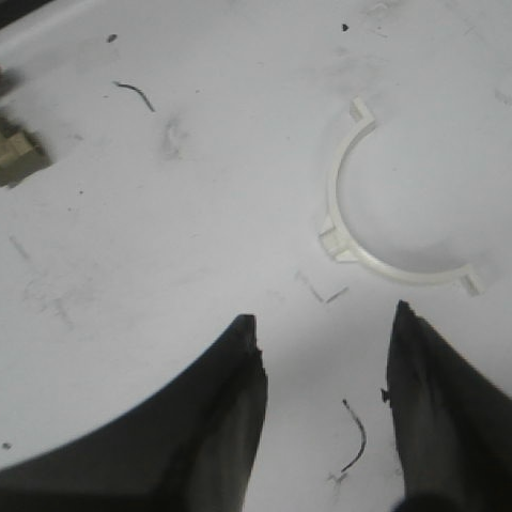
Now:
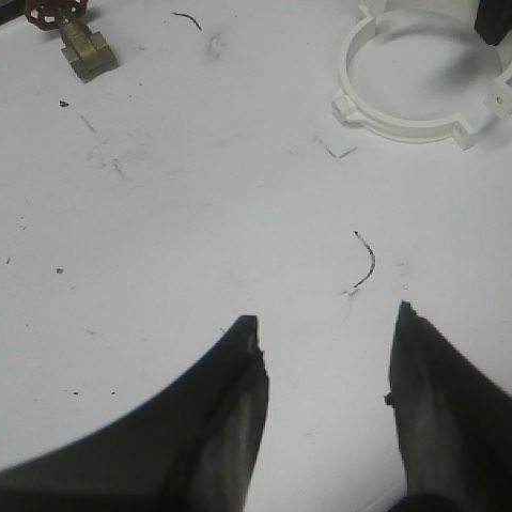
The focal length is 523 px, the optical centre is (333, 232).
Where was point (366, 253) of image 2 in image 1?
[356, 429]
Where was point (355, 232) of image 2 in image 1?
[344, 401]
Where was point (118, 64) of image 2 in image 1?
[49, 161]
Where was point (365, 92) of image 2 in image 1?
[357, 210]
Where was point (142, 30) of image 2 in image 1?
[78, 108]
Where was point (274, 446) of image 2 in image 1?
out of view
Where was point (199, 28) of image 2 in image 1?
[150, 108]
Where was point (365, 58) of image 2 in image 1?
[358, 160]
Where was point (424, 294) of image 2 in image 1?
hidden
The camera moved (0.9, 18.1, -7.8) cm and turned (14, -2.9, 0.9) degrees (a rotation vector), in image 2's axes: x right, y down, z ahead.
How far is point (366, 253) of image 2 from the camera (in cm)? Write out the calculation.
Match in image 1: (356, 429)
Lens distortion: small
With the camera's turn undone = (356, 429) rotated by (-14, 2.9, -0.9) degrees = (392, 594)
Shift in y = 594 - 253 = 341 px
Pixels from centre = 594 - 232 = 362 px
Depth = (focal length · move down - pixels from centre · move ahead) / shift = (523 · 18.1 - 362 · (-7.8)) / 341 = (9466.3 - (-2823.6)) / 341 = 12289.9 / 341 = 36.0 cm
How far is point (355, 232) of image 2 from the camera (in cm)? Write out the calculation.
Match in image 1: (344, 401)
Lens distortion: small
With the camera's turn undone = (344, 401) rotated by (-14, 2.9, -0.9) degrees = (378, 558)
Shift in y = 558 - 232 = 326 px
Pixels from centre = 558 - 232 = 326 px
Depth = (focal length · move down - pixels from centre · move ahead) / shift = (523 · 18.1 - 326 · (-7.8)) / 326 = (9466.3 - (-2542.8)) / 326 = 12009.1 / 326 = 36.8 cm
